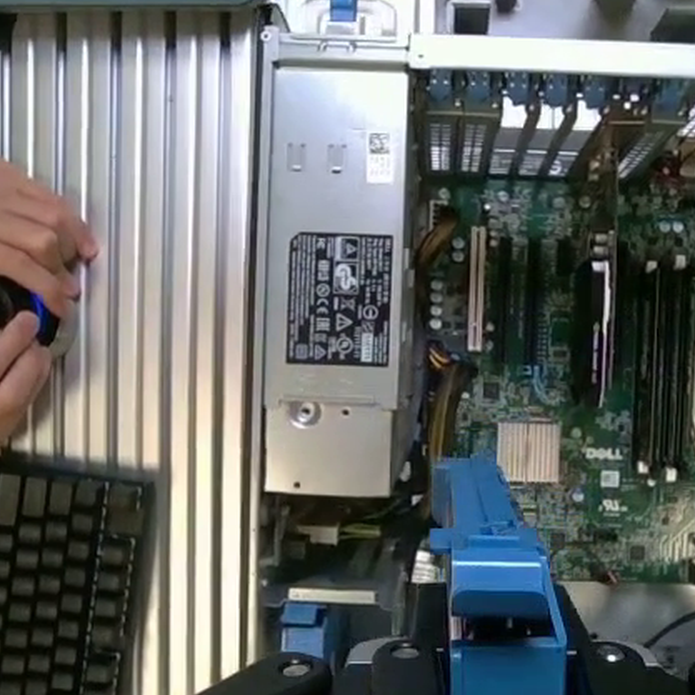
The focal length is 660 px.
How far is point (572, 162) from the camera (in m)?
0.434
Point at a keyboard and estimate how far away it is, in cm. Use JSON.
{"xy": [40, 632], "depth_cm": 46.1}
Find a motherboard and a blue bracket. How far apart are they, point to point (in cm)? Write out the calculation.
Motherboard: at (667, 395), depth ~ 46.5 cm
Blue bracket: at (507, 629), depth ~ 11.6 cm
Offset in the image plane ~ 15.5 cm
Depth offset = 46.5 - 11.6 = 34.9 cm
Total distance = sqrt(offset in the image plane**2 + depth offset**2) = sqrt(15.5**2 + 34.9**2) = 38.2 cm
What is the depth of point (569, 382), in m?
0.473
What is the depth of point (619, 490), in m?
0.475
